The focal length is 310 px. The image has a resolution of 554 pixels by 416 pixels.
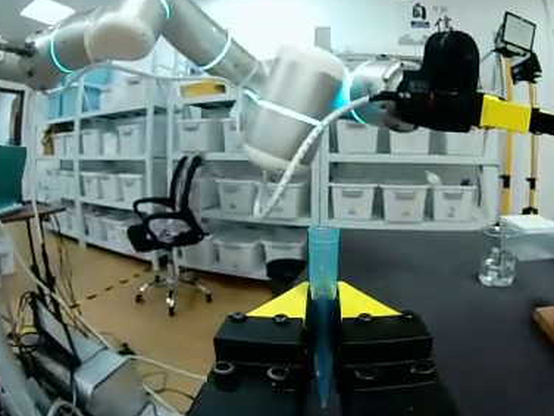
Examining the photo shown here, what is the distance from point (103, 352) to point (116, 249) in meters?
2.060

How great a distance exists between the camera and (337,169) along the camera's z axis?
7.360 feet

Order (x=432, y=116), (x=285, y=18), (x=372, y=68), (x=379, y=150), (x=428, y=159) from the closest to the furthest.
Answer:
(x=432, y=116)
(x=372, y=68)
(x=428, y=159)
(x=379, y=150)
(x=285, y=18)

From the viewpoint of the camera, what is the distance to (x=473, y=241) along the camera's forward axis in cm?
60.3

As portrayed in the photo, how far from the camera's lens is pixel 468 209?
1658 mm

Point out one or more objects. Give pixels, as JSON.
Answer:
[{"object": "small glass beaker", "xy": [495, 256]}]

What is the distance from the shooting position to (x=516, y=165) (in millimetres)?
1848

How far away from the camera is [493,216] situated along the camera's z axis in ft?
5.857

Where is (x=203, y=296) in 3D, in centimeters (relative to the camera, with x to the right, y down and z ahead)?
(-51.8, 61.2, 205.7)

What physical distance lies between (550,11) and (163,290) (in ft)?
13.083

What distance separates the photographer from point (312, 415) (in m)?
0.199

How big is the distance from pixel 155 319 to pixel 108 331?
31.2 cm

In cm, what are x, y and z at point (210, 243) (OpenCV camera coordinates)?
(-49.1, 26.4, 225.7)

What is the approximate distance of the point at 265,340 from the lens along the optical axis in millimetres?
82

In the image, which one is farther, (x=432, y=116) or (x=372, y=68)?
(x=372, y=68)

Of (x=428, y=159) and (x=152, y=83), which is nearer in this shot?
(x=428, y=159)

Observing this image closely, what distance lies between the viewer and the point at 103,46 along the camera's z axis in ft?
1.386

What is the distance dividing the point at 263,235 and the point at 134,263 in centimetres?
128.5
